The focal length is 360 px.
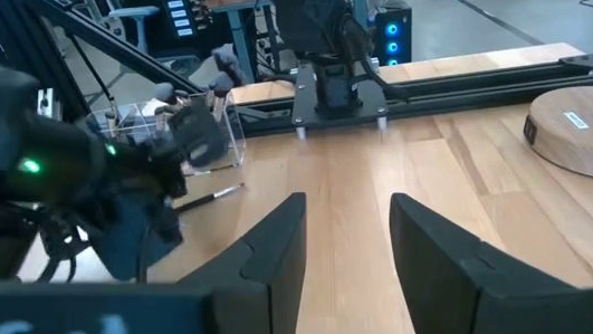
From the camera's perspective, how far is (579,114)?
361 mm

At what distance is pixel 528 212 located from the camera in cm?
31.2

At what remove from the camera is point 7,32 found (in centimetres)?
42.9

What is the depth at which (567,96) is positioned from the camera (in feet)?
1.28

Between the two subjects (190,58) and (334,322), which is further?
(190,58)

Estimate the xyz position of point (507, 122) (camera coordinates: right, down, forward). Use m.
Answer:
(0.262, -0.055, 0.430)

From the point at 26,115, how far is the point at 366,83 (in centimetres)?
41.2

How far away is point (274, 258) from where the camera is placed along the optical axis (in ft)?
0.22

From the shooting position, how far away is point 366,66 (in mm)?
458

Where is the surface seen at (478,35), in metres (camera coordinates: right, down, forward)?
(1.529, -1.107, 2.899)

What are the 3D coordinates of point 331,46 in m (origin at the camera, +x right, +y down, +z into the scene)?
(0.041, -0.142, 0.417)

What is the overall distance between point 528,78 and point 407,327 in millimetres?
411

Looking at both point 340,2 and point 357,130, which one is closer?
point 340,2

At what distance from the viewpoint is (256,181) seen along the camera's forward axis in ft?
1.40

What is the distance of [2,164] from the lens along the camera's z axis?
20.0 cm

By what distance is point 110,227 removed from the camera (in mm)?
275

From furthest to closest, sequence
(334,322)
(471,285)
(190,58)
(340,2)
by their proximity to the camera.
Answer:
(190,58)
(340,2)
(334,322)
(471,285)

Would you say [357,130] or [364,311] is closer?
[364,311]

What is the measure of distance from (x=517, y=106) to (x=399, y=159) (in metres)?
0.19

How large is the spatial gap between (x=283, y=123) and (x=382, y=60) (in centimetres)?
206.9

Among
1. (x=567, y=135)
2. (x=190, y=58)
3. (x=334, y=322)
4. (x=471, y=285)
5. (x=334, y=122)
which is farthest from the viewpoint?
(x=190, y=58)

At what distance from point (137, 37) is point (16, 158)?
183.2cm

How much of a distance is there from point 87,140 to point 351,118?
0.985 ft
